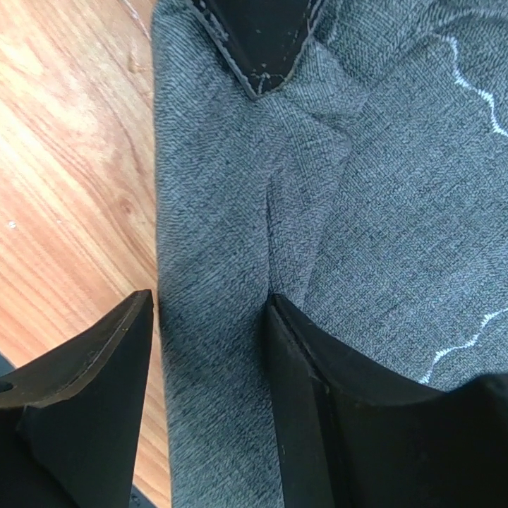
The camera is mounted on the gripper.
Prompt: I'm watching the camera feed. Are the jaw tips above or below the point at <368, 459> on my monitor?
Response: Above.

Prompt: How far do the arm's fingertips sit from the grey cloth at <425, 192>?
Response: Approximately 8.8 centimetres.

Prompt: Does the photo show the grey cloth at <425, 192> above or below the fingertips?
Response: Above.

